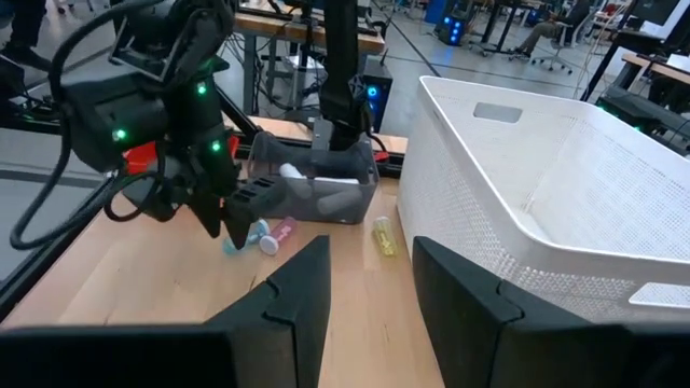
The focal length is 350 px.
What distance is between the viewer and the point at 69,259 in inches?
16.00

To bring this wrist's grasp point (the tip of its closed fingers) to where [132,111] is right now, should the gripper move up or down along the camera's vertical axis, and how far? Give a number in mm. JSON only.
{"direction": "up", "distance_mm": 83}

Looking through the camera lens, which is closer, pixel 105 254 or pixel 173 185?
pixel 173 185

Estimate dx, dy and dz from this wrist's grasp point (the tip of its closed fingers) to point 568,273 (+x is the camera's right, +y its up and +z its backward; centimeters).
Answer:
(14.8, -3.8, -13.5)

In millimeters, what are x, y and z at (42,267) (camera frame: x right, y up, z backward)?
(-341, -84, -392)

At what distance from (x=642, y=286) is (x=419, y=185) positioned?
0.847 feet

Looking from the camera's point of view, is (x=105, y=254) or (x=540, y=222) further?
(x=540, y=222)

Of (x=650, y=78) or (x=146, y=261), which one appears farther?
(x=650, y=78)

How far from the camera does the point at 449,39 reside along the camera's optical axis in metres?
5.13

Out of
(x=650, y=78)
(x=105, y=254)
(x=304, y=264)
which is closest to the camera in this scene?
(x=304, y=264)

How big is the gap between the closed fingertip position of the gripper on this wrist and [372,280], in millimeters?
363

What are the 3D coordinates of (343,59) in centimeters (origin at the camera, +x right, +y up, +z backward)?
(-0.1, 21.6, -56.5)

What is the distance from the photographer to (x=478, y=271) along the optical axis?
0.262 ft

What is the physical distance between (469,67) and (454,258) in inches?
192.81

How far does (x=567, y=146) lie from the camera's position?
1.856 feet

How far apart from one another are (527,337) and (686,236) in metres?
0.48

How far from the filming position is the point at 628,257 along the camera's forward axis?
0.23m

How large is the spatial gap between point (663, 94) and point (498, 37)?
2745mm

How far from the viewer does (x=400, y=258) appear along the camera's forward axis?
502 millimetres

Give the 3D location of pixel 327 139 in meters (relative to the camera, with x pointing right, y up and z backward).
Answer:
(-0.032, 0.103, -0.671)

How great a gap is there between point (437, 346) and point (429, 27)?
6.20 meters

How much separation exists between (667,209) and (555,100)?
21.8cm

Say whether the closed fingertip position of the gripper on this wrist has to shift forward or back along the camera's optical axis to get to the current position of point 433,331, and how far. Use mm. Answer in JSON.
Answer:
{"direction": "back", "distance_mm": 20}

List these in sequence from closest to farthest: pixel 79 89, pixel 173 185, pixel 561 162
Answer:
pixel 79 89, pixel 173 185, pixel 561 162

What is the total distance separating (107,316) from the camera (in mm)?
360

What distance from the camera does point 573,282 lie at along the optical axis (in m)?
0.25

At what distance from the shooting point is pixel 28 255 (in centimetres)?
39.7
